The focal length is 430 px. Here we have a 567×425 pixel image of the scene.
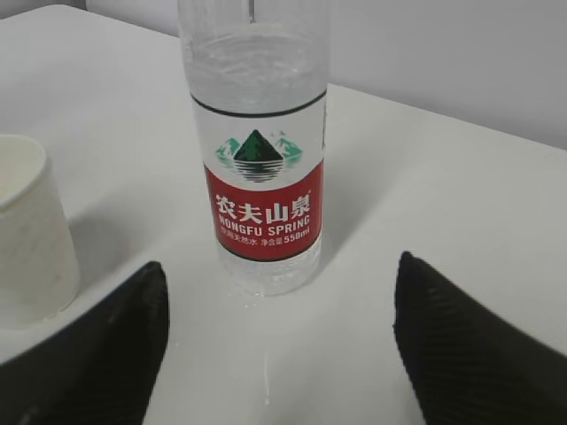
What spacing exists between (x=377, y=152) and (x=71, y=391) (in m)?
0.331

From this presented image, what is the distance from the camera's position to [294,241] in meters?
0.230

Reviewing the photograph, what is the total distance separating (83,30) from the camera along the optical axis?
61.4cm

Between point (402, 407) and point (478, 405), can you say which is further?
point (402, 407)

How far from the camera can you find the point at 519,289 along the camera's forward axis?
0.261 m

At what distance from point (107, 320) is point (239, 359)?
0.160m

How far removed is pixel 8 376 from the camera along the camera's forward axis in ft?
0.225

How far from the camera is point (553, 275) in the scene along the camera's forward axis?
0.268 meters

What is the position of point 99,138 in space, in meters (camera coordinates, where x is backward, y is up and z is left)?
(-0.401, 0.053, 0.170)

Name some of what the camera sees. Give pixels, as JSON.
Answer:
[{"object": "water", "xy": [256, 80]}]

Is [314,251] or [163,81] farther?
[163,81]

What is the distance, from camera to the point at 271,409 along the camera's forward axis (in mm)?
214

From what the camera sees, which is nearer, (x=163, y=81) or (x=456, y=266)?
(x=456, y=266)

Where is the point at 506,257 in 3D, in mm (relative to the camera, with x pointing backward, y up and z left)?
(-281, -39, -142)

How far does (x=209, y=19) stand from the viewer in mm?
167

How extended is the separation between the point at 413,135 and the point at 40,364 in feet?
1.188

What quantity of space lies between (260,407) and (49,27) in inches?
24.67

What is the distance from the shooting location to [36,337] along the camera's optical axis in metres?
0.244
